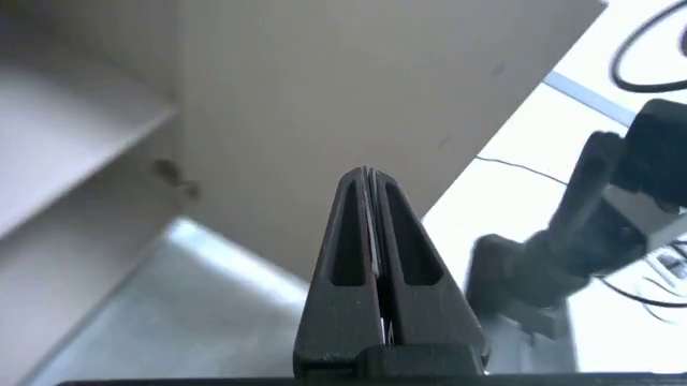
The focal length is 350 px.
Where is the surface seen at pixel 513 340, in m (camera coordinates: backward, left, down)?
(-0.387, -0.188, 0.158)

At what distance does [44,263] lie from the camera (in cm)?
56.3

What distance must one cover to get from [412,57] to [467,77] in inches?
2.43

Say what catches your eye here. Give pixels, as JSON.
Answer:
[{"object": "cabinet door", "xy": [354, 97]}]

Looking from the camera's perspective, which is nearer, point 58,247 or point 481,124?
point 481,124

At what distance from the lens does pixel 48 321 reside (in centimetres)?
53.2

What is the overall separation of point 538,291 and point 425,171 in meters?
0.196

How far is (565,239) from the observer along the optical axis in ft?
1.153

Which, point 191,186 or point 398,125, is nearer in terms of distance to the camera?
point 398,125

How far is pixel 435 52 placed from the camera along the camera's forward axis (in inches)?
14.27

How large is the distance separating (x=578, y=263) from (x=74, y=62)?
67.8 centimetres

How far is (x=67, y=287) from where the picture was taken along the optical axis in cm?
56.4

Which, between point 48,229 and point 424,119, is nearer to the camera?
point 424,119

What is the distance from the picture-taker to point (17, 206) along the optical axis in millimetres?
341

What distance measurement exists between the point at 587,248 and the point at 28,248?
78.1cm

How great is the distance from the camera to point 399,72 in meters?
0.389

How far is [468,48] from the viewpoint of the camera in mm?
350

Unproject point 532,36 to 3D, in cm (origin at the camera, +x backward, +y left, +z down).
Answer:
(-32.2, -17.5, -14.9)
